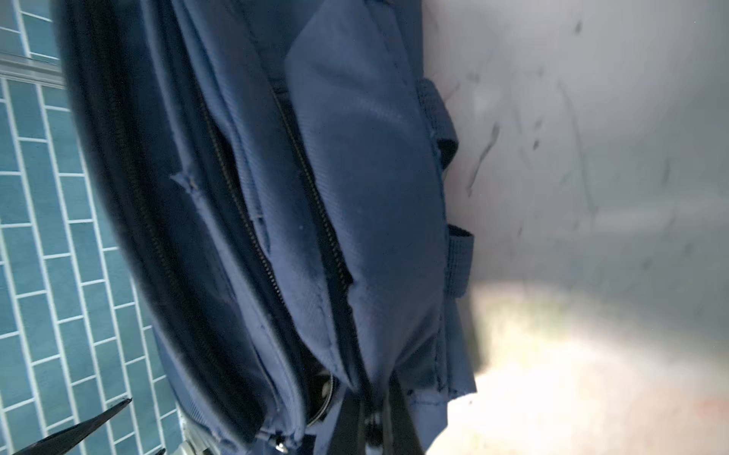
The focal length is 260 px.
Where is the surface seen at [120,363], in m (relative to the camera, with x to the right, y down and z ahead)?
(-0.588, 0.276, 0.600)

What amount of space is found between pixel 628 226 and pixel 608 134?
1.17 inches

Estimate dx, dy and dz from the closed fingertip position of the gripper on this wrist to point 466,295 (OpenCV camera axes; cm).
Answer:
(4.8, -2.4, 3.0)

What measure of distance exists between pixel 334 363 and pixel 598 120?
11.9cm

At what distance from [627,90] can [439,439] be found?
0.562ft

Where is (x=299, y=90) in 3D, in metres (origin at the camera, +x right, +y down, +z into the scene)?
(-0.024, -0.046, 0.085)

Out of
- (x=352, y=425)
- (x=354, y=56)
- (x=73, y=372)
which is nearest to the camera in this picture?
(x=352, y=425)

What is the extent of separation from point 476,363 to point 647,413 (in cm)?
5.8

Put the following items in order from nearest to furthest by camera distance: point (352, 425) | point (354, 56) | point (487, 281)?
1. point (352, 425)
2. point (354, 56)
3. point (487, 281)

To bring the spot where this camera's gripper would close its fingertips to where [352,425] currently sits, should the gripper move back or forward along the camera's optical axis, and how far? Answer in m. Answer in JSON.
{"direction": "back", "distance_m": 0.025}

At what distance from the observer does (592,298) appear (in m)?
0.094

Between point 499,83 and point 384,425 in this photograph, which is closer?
point 384,425

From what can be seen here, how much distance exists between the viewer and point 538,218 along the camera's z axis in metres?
0.102

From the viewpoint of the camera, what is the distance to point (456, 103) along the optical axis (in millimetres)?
115

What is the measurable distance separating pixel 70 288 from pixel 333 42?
796 millimetres

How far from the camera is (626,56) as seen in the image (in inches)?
3.20

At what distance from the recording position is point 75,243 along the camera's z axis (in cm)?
55.3

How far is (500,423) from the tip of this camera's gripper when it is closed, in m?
0.077

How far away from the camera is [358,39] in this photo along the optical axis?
9.0 centimetres

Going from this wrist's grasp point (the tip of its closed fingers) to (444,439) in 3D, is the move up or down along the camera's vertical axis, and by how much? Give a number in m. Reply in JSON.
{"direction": "down", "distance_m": 0.056}

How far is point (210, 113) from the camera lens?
0.084 m

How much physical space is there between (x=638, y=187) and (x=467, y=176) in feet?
0.182

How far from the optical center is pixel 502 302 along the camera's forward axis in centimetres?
11.5

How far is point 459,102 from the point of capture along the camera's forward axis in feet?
0.376

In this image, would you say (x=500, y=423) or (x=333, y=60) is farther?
(x=500, y=423)

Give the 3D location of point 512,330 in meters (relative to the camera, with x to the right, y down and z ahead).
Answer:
(0.063, 0.038, 0.114)

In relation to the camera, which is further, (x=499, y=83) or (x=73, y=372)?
(x=73, y=372)
